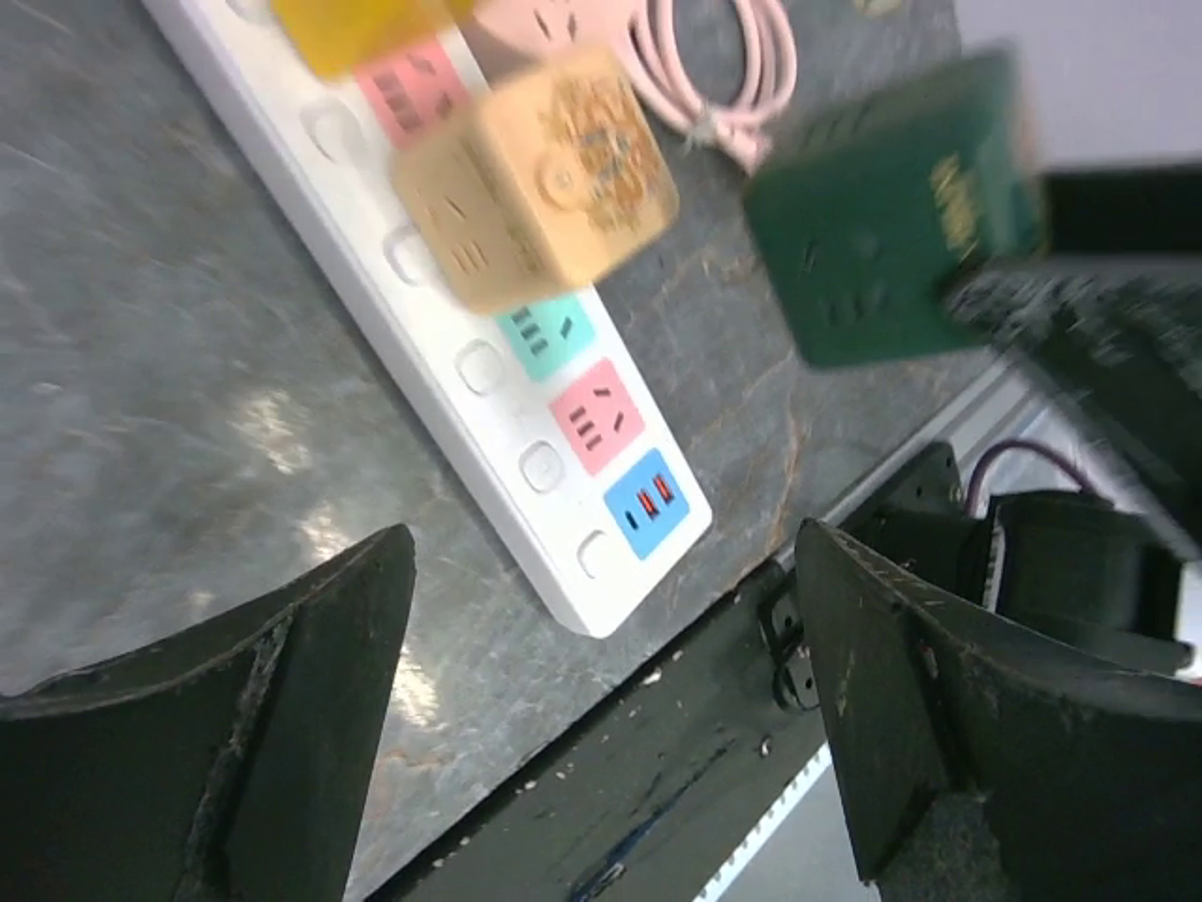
### Where should a robot be, right or left of the dark green cube plug, to pull it away from the side edge of the picture it's nearest?
left

### If the beige cube at pixel (539, 186) tows the dark green cube plug behind it, which way is the pair heading in the image, left or right?
left

